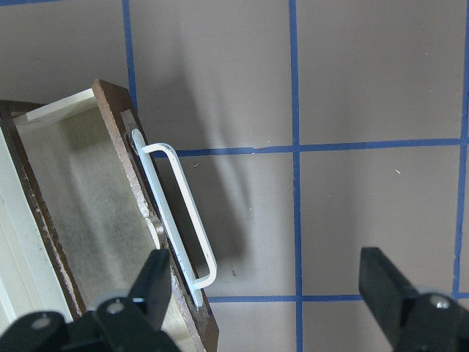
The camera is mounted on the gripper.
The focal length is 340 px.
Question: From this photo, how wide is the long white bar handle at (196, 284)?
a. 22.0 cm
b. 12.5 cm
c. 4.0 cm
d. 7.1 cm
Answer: c

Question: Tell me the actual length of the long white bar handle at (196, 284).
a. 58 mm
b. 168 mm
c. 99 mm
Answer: b

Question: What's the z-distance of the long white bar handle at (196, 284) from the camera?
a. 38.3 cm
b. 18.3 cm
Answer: a

